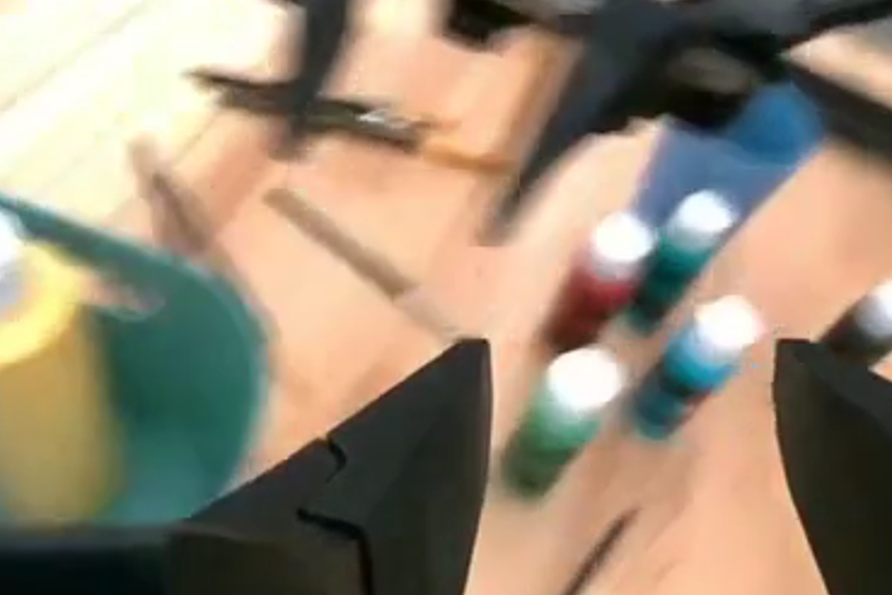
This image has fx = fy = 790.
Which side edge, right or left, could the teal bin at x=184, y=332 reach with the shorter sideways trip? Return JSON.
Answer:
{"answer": "left"}
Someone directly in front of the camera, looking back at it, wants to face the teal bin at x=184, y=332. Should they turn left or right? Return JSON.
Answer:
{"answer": "right"}
